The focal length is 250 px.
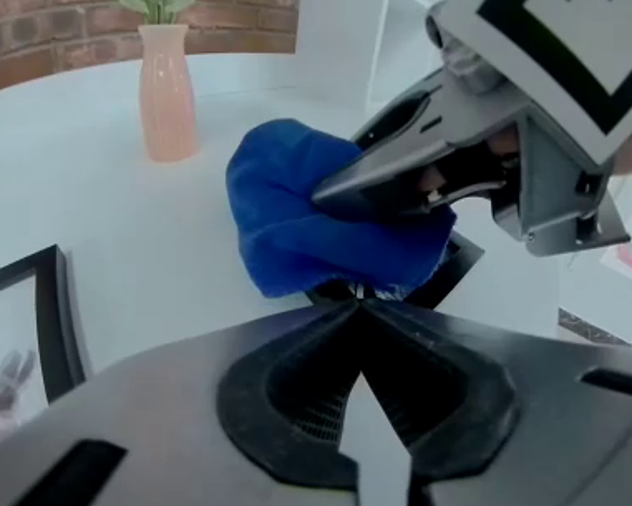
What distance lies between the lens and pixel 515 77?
45 mm

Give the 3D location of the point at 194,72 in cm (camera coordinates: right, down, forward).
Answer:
(-24.0, -31.5, 36.6)

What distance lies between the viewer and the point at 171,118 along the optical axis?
202mm

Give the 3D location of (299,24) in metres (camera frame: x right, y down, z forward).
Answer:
(-0.056, -0.495, 0.404)

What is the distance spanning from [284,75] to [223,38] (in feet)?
0.54

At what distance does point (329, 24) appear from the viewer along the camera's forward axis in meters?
0.36

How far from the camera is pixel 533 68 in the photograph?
1.60 inches

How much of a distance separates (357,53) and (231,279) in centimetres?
45.3

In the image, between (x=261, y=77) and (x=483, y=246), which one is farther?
(x=261, y=77)

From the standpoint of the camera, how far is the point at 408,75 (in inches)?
20.87

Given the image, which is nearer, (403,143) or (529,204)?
(529,204)

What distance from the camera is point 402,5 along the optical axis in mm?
369

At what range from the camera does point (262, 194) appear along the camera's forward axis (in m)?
0.15

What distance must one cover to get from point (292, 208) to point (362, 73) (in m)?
0.40

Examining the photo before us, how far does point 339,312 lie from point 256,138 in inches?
4.68

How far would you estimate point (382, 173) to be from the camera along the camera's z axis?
11.1cm

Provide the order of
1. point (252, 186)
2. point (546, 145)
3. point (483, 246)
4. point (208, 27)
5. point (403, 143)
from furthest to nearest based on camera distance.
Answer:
point (208, 27), point (483, 246), point (252, 186), point (403, 143), point (546, 145)

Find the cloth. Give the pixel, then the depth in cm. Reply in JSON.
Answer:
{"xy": [314, 206], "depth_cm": 14.7}
